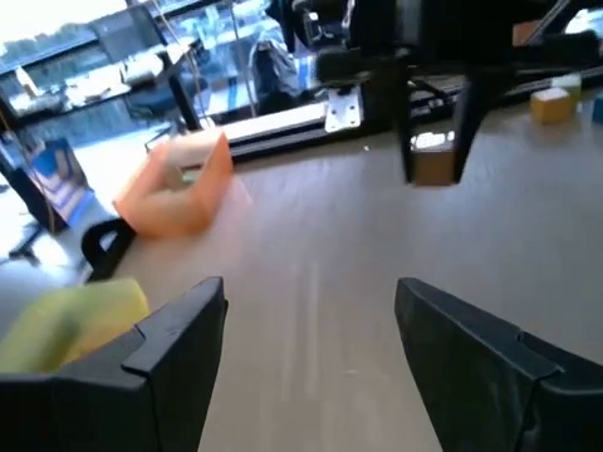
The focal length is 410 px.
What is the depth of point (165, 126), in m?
2.920
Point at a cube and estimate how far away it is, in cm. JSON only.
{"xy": [552, 101], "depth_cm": 47.3}
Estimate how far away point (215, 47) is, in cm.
310.8
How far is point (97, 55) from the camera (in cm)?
308.9
